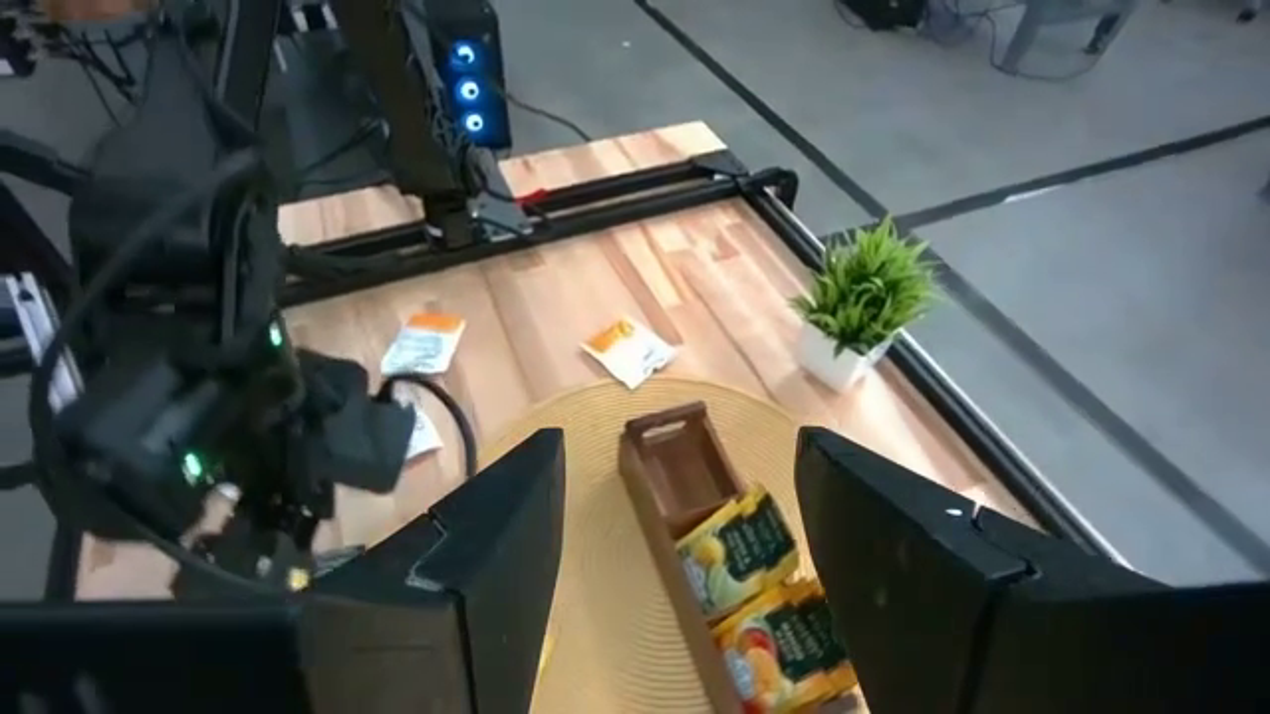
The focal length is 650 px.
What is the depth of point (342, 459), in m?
0.386
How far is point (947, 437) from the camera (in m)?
0.598
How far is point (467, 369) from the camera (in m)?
0.631
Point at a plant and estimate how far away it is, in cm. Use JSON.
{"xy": [870, 296], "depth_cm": 53.7}
